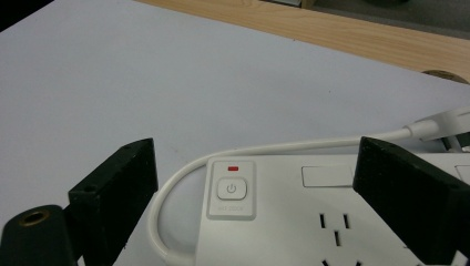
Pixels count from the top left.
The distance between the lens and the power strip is 0.135m.
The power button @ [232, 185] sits 0.148m from the camera.
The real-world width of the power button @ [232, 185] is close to 0.018m.
